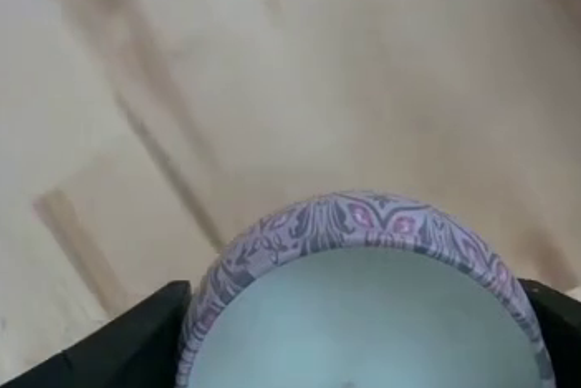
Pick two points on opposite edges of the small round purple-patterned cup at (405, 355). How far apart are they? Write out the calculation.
Physical size ~ 5.6 cm
Edge pixels: (181, 355), (548, 355)
Apparent size = 548 - 181 = 367 px
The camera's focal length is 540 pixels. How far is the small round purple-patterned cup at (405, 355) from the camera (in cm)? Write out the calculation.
Distance = focal length * physical size / apparent size = 540 * 5.6 / 367 = 8.2 cm
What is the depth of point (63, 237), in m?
0.17
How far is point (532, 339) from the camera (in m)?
0.08
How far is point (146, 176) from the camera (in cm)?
16.6
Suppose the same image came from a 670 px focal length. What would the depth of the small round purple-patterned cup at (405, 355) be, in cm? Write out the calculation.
Distance = focal length * physical size / apparent size = 670 * 5.6 / 367 = 10.2 cm
